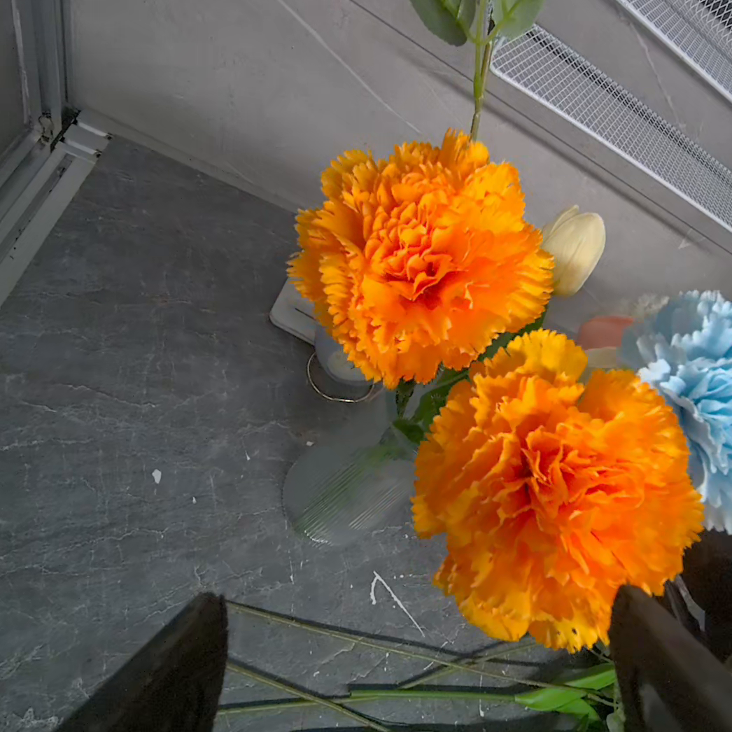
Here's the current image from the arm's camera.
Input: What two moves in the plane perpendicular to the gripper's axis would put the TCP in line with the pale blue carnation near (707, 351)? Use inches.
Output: It's 3.1 inches to the right and 1.2 inches up in the gripper's frame.
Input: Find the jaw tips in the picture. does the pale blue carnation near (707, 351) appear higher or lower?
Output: The pale blue carnation near (707, 351) is higher in the picture.
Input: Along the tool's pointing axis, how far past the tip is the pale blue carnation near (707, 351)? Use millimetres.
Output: 52 millimetres forward.
